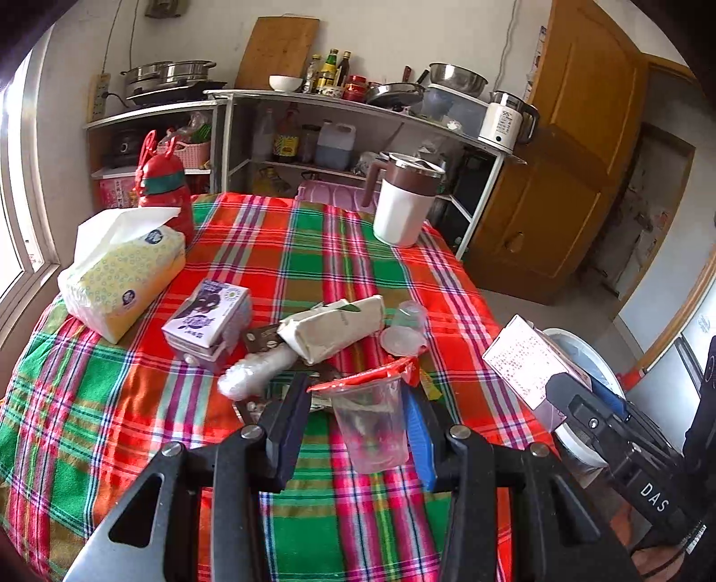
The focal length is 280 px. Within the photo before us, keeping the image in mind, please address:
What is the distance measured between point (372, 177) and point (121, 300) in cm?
39.8

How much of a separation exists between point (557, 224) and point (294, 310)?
1479mm

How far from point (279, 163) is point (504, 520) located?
1.326 meters

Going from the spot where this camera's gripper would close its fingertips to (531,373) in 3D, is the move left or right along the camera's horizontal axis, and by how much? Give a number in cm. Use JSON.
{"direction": "right", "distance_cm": 10.6}

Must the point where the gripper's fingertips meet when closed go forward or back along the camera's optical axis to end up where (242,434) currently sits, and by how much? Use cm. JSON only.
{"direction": "back", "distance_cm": 5.8}

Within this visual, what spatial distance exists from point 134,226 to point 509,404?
17.03 inches

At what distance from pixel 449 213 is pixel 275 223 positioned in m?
1.125

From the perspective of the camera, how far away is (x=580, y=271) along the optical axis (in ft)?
7.111

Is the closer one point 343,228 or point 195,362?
point 195,362

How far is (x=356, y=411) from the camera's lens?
110 millimetres

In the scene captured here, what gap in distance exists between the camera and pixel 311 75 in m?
0.900

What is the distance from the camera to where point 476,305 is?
0.358 meters

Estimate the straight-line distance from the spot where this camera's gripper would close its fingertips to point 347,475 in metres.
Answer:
0.092

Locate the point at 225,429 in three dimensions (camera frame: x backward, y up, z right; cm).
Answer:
(-17.2, -8.9, -9.4)

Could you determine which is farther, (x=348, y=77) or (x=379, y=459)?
(x=348, y=77)

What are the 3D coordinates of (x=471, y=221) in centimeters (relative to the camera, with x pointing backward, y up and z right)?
(-101.7, 35.4, 48.2)

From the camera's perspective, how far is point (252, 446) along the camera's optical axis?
2.70 inches

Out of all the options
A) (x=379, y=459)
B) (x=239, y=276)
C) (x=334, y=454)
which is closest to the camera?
(x=379, y=459)

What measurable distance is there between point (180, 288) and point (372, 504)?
0.909 feet

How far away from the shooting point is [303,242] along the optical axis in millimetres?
375

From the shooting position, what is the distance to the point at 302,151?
108.5cm

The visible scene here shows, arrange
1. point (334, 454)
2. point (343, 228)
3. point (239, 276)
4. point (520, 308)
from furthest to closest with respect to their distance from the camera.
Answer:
point (520, 308) > point (343, 228) > point (239, 276) > point (334, 454)

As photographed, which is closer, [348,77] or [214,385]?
[214,385]

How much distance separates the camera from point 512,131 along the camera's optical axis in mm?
728

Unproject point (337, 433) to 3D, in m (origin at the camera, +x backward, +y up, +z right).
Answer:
(-0.193, -0.095, -0.012)

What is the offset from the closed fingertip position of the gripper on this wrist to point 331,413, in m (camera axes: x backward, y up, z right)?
(-0.073, -0.048, -0.017)

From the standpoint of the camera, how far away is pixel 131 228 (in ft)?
0.674
